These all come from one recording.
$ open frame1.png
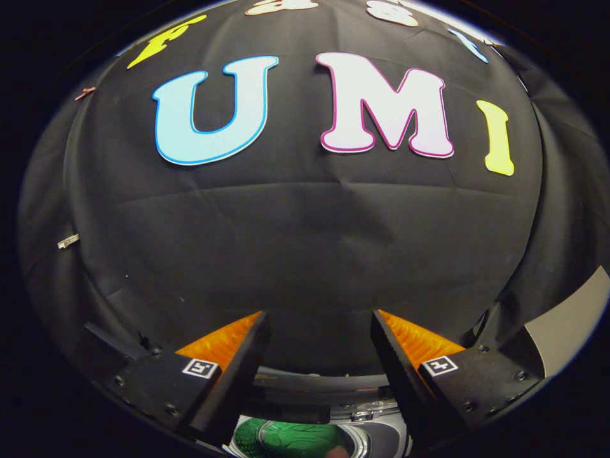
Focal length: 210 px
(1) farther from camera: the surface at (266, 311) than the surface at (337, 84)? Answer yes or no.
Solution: yes
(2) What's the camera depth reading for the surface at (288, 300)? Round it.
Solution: 20 in
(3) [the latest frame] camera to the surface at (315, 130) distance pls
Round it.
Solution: 15 in
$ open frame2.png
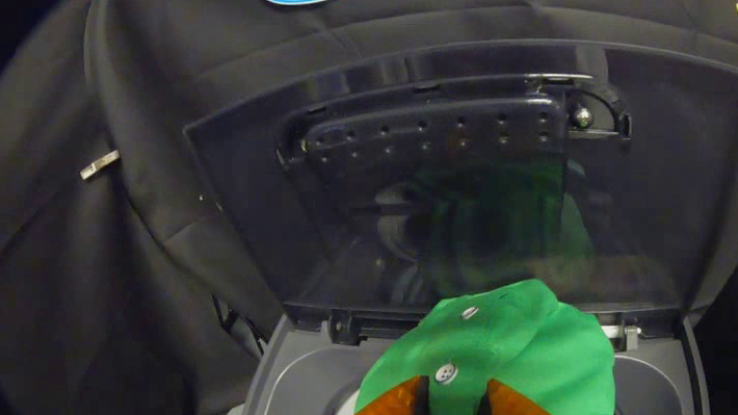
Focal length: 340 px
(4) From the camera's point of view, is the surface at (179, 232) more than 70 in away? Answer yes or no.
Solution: no
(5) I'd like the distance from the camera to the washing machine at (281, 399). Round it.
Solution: 10 in
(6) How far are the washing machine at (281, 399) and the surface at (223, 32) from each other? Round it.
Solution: 25 in
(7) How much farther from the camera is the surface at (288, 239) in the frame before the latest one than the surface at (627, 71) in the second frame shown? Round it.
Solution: 13 in
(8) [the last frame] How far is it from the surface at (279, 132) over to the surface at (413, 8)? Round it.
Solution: 15 in
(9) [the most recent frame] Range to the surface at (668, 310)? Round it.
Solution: 7 in
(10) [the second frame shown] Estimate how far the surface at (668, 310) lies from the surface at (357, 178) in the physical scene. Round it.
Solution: 10 in
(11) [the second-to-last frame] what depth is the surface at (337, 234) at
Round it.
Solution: 18 in
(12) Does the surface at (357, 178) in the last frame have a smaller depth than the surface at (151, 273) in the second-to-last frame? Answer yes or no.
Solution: yes
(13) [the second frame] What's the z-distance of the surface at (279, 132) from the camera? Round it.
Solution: 8 in
